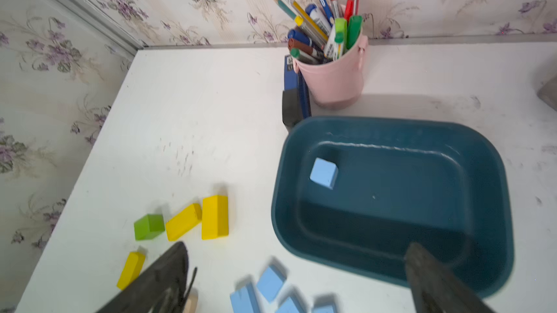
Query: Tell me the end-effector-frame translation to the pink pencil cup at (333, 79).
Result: Right: 4.5 centimetres; up: 1.4 centimetres; forward: 23.1 centimetres.
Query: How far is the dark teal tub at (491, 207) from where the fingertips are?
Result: Roughly 24.4 centimetres.
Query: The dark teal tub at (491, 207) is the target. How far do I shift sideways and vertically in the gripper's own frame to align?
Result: Right: 20.1 centimetres; down: 8.1 centimetres.
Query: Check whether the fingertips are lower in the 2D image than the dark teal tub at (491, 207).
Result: Yes.
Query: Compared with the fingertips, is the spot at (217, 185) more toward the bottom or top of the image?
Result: Top.
